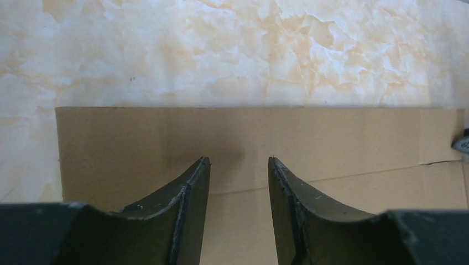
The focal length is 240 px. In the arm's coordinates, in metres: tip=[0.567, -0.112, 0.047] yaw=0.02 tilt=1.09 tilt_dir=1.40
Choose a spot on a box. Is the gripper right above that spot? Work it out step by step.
Box: pixel (373, 154)
Where the gripper would land: (229, 164)
Offset right in the image ≈ 0.141 m
Offset up in the image ≈ 0.012 m
Image right, in the arm's axes = (cos(yaw), sin(yaw)) = (cos(0.02), sin(0.02)) = (1.000, 0.020)
Image up, in the arm's axes = (-sin(yaw), cos(yaw)) = (-0.020, 1.000)
Move = offset right * image right + offset up * image up = 0.141 * (1.000, 0.020) + 0.012 * (-0.020, 1.000) = (0.141, 0.015) m
Target = tip + move = (0.567, -0.112) + (0.141, 0.015) = (0.708, -0.097) m
Distance to move = sqrt(0.141^2 + 0.015^2) = 0.142 m
Lined up (within 0.02 m)? 0.142 >= 0.02, so no
